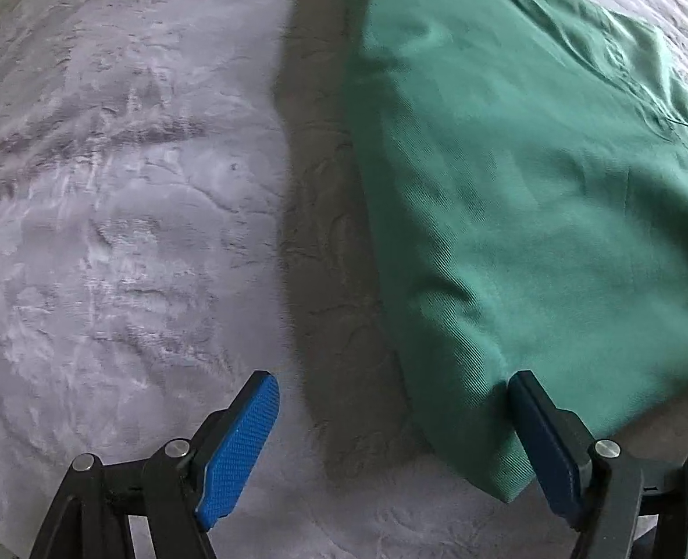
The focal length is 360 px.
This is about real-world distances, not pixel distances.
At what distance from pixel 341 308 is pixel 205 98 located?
150 millimetres

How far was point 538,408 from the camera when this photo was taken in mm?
83

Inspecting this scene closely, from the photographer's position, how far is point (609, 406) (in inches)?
4.50

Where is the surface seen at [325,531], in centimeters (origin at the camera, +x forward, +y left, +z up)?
(14.2, 1.3, -12.1)

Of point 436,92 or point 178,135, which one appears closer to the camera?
point 436,92

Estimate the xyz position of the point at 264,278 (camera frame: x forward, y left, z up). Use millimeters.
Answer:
(166, 37, 1)

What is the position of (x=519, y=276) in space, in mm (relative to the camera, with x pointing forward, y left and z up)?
(118, -63, 1)

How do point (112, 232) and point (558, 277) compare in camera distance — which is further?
point (112, 232)

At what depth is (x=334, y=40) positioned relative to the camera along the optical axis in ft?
0.626

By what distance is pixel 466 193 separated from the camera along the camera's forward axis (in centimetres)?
12.0

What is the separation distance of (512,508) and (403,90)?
0.672 ft

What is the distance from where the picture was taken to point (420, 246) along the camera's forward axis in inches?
4.73

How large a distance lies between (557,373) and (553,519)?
101mm

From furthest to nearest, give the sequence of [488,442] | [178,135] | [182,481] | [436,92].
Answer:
1. [178,135]
2. [436,92]
3. [488,442]
4. [182,481]

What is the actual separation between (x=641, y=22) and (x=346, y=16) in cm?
23.2

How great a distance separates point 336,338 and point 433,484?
0.273 feet

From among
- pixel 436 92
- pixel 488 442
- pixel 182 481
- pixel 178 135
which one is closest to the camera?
pixel 182 481

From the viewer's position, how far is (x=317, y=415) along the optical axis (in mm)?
153

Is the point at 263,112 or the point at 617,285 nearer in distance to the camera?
the point at 617,285

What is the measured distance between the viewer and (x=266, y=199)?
6.80 inches

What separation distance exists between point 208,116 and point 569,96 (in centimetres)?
19.6

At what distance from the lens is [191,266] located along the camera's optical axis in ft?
0.549

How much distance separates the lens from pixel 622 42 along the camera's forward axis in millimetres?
151
